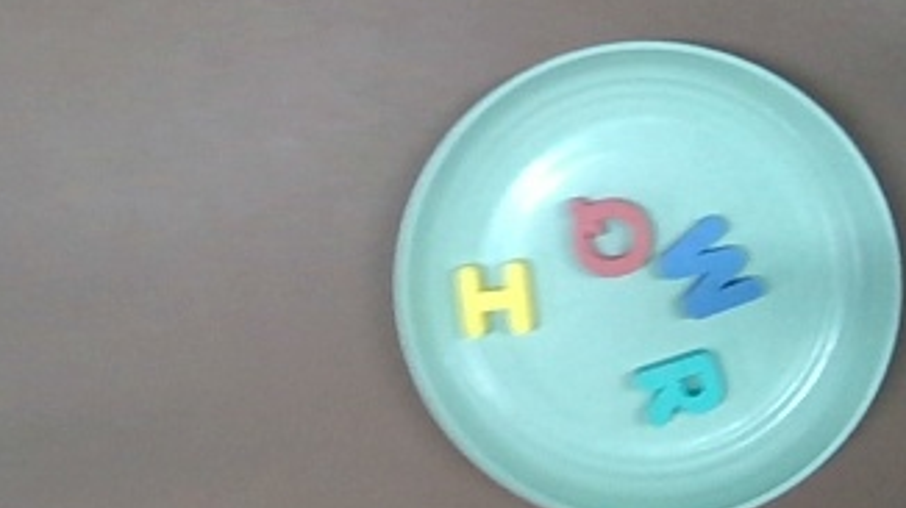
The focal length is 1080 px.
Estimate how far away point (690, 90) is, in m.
0.434
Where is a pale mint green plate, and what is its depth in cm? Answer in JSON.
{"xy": [573, 412], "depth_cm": 46.6}
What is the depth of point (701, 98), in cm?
43.5
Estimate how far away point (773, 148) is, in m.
0.432
